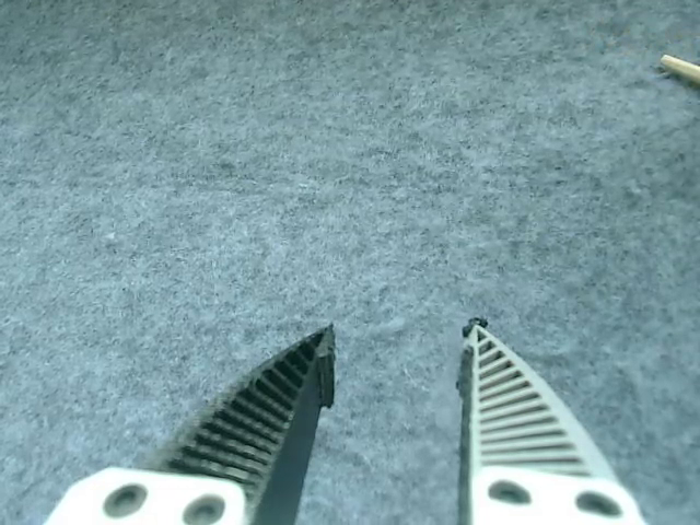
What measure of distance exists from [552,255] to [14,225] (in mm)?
237

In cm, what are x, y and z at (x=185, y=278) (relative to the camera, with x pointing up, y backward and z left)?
(-0.7, -20.1, 6.7)

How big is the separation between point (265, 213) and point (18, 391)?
119 mm

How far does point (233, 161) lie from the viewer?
0.221 metres

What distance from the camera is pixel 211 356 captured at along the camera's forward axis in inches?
7.22

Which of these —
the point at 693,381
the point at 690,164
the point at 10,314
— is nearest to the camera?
the point at 693,381

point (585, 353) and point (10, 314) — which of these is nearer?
point (585, 353)

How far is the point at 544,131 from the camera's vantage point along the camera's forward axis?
19.2cm

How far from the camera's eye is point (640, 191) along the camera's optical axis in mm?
174

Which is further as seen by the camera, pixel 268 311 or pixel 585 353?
pixel 268 311

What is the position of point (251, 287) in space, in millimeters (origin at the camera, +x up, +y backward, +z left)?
(-10, -192, 38)

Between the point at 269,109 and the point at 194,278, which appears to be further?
the point at 269,109

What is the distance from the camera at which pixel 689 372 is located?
147 mm

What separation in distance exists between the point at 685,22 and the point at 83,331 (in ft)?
0.902

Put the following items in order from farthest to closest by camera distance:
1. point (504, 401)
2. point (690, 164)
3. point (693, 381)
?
point (690, 164) → point (693, 381) → point (504, 401)

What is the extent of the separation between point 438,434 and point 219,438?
0.294 ft

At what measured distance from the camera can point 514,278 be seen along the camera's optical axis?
6.71 inches

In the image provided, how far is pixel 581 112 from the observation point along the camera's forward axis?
0.193 meters

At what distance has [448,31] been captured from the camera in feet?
0.742

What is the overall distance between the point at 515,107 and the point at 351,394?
13.0 cm

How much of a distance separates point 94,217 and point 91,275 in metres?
0.030

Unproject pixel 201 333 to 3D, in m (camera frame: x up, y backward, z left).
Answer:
(-0.027, -0.188, 0.056)

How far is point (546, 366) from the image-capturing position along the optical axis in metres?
0.156
